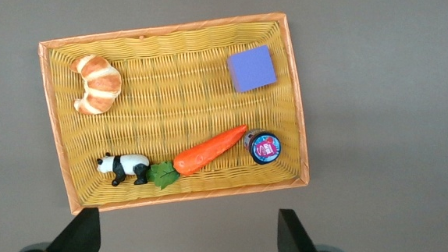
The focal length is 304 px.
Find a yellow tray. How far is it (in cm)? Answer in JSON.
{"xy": [161, 30], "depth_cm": 47.6}
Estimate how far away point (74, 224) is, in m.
0.13
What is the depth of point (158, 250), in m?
0.56
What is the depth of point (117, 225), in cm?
55.6
